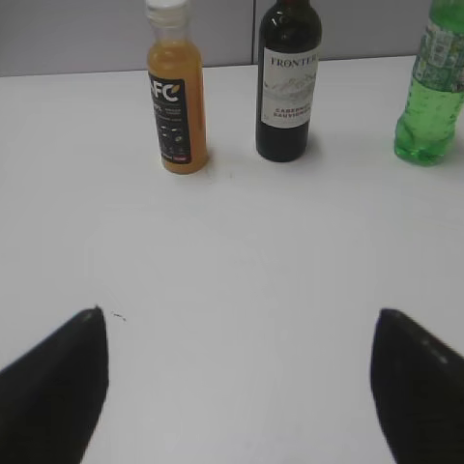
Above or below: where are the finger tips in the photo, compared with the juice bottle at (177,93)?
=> The finger tips appear below the juice bottle at (177,93) in the photo.
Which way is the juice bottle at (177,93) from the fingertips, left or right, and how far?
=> 5.5 centimeters left or so.
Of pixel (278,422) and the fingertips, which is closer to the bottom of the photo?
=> Pixel (278,422) is nearer the bottom of the photo than the fingertips.
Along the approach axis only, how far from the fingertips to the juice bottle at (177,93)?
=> The juice bottle at (177,93) is 36.7 centimeters ahead.
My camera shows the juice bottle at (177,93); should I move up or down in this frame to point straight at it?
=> The answer is up.
